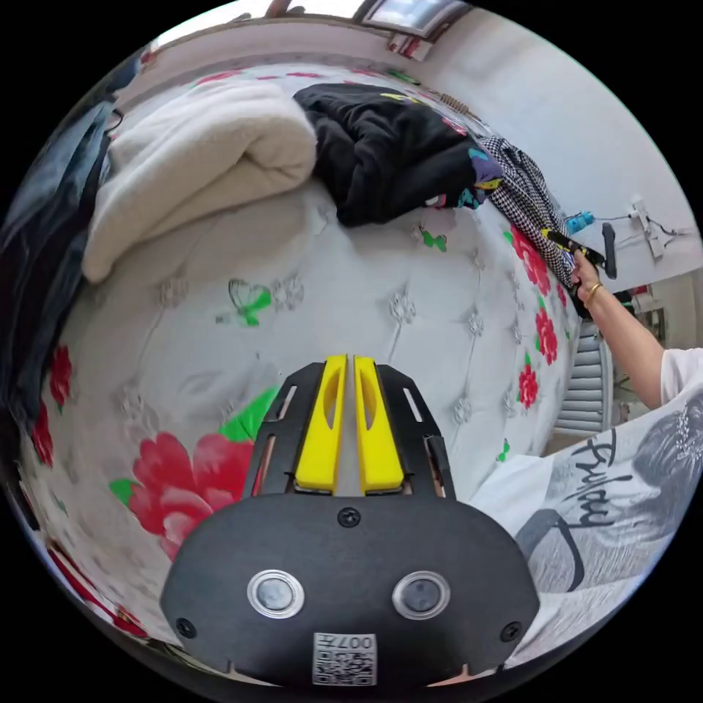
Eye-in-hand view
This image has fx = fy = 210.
- Is point [335, 341] more in the foreground than point [444, 326]?
- Yes.
- Give me the depth of point [220, 409]. A rough figure will do. Say it as you would aloud.
- Four inches.
- Is it point [439, 291] or point [295, 452] that's farther from the camera?
- Point [439, 291].
- Camera-to-point [280, 430] range? A rough figure will do. Say it as you would aloud.
- Three inches.
- How far away from the viewer does point [458, 343] sit? A rough figure will do. Say it as you would aloud.
- Seven inches.
